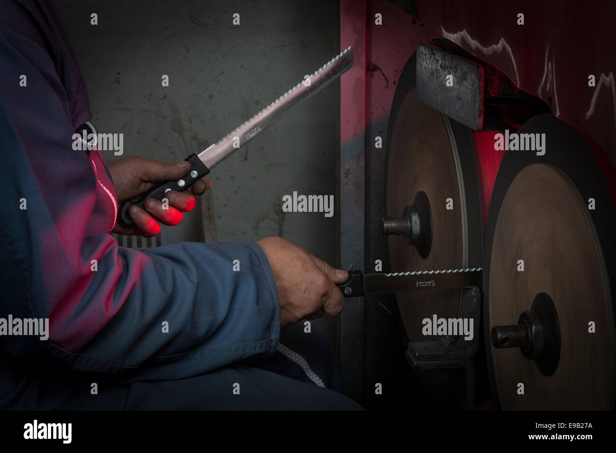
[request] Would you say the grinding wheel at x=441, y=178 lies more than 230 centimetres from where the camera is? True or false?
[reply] false
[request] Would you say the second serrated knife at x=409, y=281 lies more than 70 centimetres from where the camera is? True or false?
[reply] true
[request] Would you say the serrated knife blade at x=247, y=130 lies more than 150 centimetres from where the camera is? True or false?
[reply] false
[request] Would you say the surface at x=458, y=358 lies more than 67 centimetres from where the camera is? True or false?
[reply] true
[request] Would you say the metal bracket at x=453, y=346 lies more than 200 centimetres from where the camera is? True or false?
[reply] false
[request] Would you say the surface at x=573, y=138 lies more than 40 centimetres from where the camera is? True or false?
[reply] true
